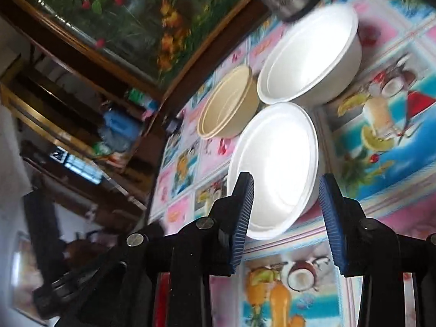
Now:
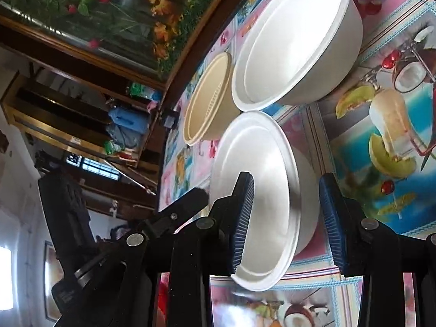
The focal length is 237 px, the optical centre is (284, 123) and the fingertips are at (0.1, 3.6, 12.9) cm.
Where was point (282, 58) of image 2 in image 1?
[296, 71]
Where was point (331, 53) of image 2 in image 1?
[338, 70]
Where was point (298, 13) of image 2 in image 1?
[312, 40]
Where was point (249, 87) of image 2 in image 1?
[270, 89]
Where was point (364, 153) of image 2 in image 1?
[357, 138]
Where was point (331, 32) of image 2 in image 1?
[340, 55]
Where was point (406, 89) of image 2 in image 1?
[389, 95]
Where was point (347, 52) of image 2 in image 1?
[348, 71]
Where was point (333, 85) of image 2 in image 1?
[336, 94]
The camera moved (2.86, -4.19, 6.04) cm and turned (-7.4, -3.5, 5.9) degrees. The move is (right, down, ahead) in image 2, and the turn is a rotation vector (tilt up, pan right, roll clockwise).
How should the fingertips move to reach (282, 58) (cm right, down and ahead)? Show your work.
Same point in image 1: (296, 71)
Lens distortion: small
Corrected for the turn = (296, 71) rotated by (7.4, 3.5, -5.9) degrees = (304, 36)
Disparity in x = 304 - 282 = 22 px
Pixels from centre = 304 - 284 = 20 px
Depth = (focal length × move right - pixels from centre × move ahead) / disparity = (237 × 2.86 - 20 × 6.04) / 22 = (677.82 - 120.8) / 22 = 557.02 / 22 = 25.3 cm
Right of the camera ≈ -0.3 cm
Down from the camera ≈ -7.1 cm
Offset = (right, down, depth) - fingertips = (-0.3, -7.1, 25.3) - (0.1, 3.6, 12.9) = (-0.4, -10.7, 12.4) cm
Between the fingers? no
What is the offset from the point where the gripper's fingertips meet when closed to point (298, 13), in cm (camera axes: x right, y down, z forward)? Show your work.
Same point in image 1: (312, 40)
Lens distortion: large, but it mostly cancels out here
Corrected for the turn = (312, 40) rotated by (7.4, 3.5, -5.9) degrees = (318, 0)
Disparity in x = 318 - 298 = 20 px
Pixels from centre = 318 - 284 = 34 px
Depth = (focal length × move right - pixels from centre × move ahead) / disparity = (237 × 2.86 - 34 × 6.04) / 20 = (677.82 - 205.36) / 20 = 472.46 / 20 = 23.6 cm
Right of the camera ≈ 1.5 cm
Down from the camera ≈ -11.8 cm
Offset = (right, down, depth) - fingertips = (1.5, -11.8, 23.6) - (0.1, 3.6, 12.9) = (1.4, -15.4, 10.7) cm
Between the fingers? no
